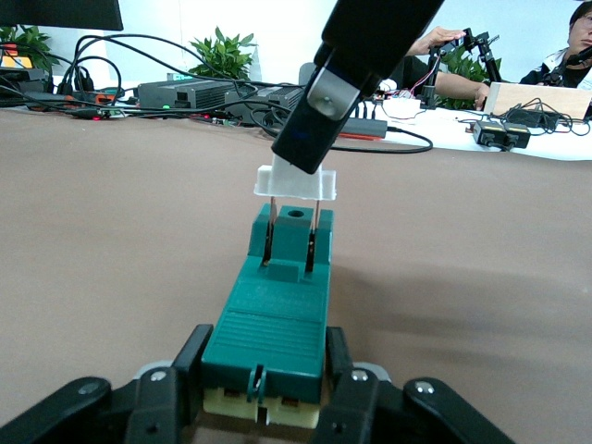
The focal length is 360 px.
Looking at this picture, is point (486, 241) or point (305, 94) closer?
point (305, 94)

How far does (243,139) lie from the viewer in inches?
21.52

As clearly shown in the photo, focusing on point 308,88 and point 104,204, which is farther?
point 104,204

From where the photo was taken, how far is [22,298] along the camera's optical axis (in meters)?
0.192

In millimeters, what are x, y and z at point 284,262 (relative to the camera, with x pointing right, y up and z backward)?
(-7, -18, -175)

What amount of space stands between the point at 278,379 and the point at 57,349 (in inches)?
4.35

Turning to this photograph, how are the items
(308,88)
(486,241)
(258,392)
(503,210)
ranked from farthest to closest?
(503,210) > (486,241) > (308,88) > (258,392)

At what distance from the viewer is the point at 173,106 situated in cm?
68.7

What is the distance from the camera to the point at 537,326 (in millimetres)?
198

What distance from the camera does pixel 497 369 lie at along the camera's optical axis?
0.551ft

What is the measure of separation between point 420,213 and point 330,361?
0.753ft

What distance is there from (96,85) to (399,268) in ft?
3.127

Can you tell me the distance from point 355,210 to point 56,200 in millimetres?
264

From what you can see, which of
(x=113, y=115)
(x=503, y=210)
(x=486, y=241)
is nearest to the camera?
(x=486, y=241)

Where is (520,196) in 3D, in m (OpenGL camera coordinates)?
(0.245, 0.033, -0.394)

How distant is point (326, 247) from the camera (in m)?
0.181

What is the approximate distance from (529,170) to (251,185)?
0.394 metres

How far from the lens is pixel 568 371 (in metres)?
0.170

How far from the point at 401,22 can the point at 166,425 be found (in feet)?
0.499

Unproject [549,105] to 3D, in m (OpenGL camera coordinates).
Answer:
(0.713, 0.341, -1.008)

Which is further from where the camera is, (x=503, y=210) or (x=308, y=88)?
(x=503, y=210)

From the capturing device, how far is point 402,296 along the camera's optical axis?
0.707ft

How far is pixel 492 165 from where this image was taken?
1.672 ft
